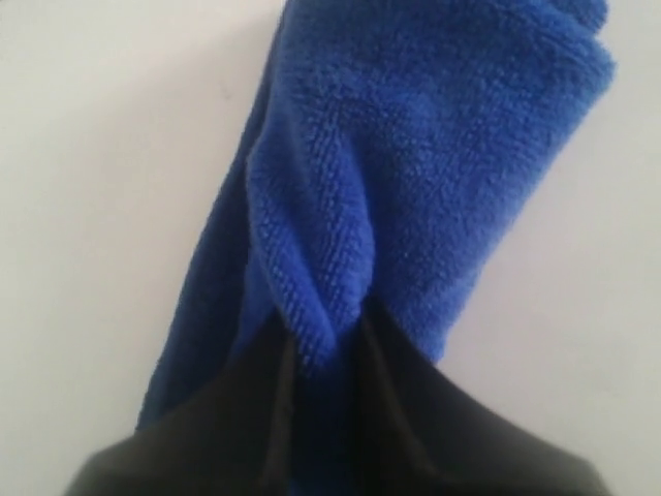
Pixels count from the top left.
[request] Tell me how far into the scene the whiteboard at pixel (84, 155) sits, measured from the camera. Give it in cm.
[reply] About 17.1 cm.
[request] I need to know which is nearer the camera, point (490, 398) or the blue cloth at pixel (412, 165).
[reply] The blue cloth at pixel (412, 165).
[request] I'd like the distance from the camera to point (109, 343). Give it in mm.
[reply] About 169 mm.
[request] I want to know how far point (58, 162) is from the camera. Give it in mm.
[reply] About 173 mm.
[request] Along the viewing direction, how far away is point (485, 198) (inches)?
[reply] About 4.6 in.
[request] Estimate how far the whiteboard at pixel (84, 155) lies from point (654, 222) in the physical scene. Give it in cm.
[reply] About 17.1 cm.
